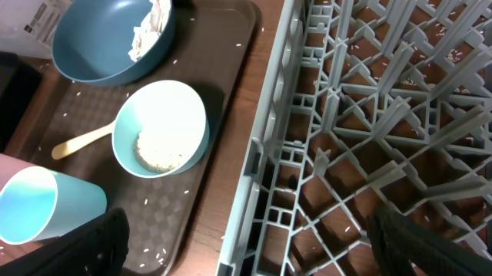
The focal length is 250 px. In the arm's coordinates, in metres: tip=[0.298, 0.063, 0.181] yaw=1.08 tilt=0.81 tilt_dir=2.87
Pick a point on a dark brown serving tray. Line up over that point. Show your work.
Dark brown serving tray: at (72, 107)
Where the gripper would land: (283, 229)
Offset right in the picture ≈ -0.323 m
Offset up in the picture ≈ 0.179 m
Picture right, in the arm's axes = (cos(yaw), sin(yaw)) = (cos(1.08), sin(1.08)) = (0.471, 0.882)
Picture up, in the arm's axes = (-sin(yaw), cos(yaw)) = (-0.882, 0.471)
Move = offset right * picture right + offset up * picture up = -0.323 * (0.471, 0.882) + 0.179 * (-0.882, 0.471) = (-0.310, -0.201) m
New position = tip + move = (0.298, 0.063) + (-0.310, -0.201) = (-0.012, -0.138) m
Length of the move = sqrt((-0.310)^2 + (-0.201)^2) = 0.369 m
Already lined up (within 0.02 m)? 0.369 >= 0.02, so no
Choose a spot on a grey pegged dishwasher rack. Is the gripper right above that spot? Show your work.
Grey pegged dishwasher rack: at (441, 108)
Where the gripper would land: (283, 229)
Offset right in the picture ≈ 0.172 m
Offset up in the picture ≈ 0.119 m
Picture right, in the arm's axes = (cos(yaw), sin(yaw)) = (cos(1.08), sin(1.08)) = (0.471, 0.882)
Picture up, in the arm's axes = (-sin(yaw), cos(yaw)) = (-0.882, 0.471)
Move = offset right * picture right + offset up * picture up = 0.172 * (0.471, 0.882) + 0.119 * (-0.882, 0.471) = (-0.024, 0.208) m
New position = tip + move = (0.298, 0.063) + (-0.024, 0.208) = (0.274, 0.271) m
Length of the move = sqrt((-0.024)^2 + 0.208^2) = 0.209 m
Lined up (within 0.02 m)? 0.209 >= 0.02, so no
